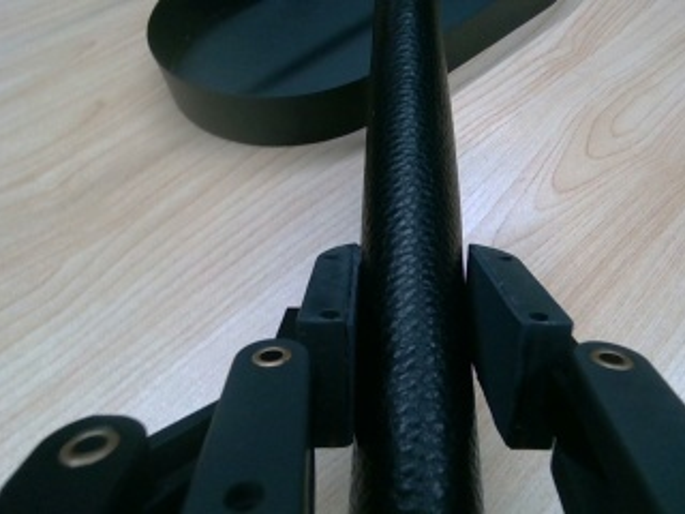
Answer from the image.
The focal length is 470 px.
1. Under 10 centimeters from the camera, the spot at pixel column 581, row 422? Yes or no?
yes
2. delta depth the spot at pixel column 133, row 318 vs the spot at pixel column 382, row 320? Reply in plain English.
The gap is 10 centimeters.
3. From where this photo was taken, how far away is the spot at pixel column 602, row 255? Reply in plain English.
Around 19 centimeters.
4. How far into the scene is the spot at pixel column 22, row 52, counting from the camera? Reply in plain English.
About 31 centimeters.
